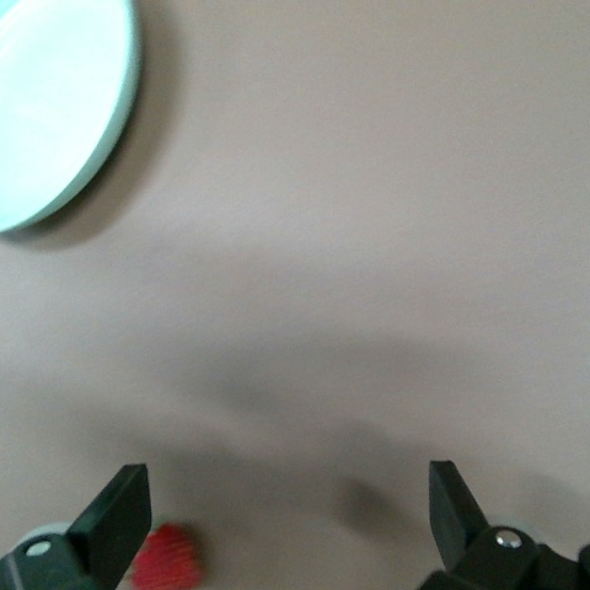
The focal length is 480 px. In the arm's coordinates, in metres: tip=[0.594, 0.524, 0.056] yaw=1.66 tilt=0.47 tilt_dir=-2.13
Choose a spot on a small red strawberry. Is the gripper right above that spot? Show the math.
Small red strawberry: pixel (166, 564)
Where the gripper would land: (339, 448)
Offset right in the image ~ -0.088 m
Offset up in the image ~ -0.057 m
Image right, in the arm's axes = (cos(yaw), sin(yaw)) = (cos(1.66), sin(1.66)) = (-0.089, 0.996)
Image up, in the arm's axes = (-sin(yaw), cos(yaw)) = (-0.996, -0.089)
Move = offset right * image right + offset up * image up = -0.088 * (-0.089, 0.996) + (-0.057) * (-0.996, -0.089) = (0.065, -0.083) m
Goal = tip + move = (0.594, 0.524) + (0.065, -0.083) = (0.659, 0.441) m
Distance to move = sqrt(0.065**2 + (-0.083)**2) = 0.105 m
Lined up (within 0.02 m)? 0.105 >= 0.02, so no
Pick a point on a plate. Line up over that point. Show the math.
Plate: pixel (32, 79)
Where the gripper would land: (339, 448)
Offset right in the image ~ -0.208 m
Offset up in the image ~ 0.228 m
Image right, in the arm's axes = (cos(yaw), sin(yaw)) = (cos(1.66), sin(1.66)) = (-0.089, 0.996)
Image up, in the arm's axes = (-sin(yaw), cos(yaw)) = (-0.996, -0.089)
Move = offset right * image right + offset up * image up = -0.208 * (-0.089, 0.996) + 0.228 * (-0.996, -0.089) = (-0.209, -0.227) m
Goal = tip + move = (0.594, 0.524) + (-0.209, -0.227) = (0.385, 0.297) m
Distance to move = sqrt((-0.209)**2 + (-0.227)**2) = 0.309 m
Lined up before moving (within 0.02 m)? 0.309 >= 0.02, so no
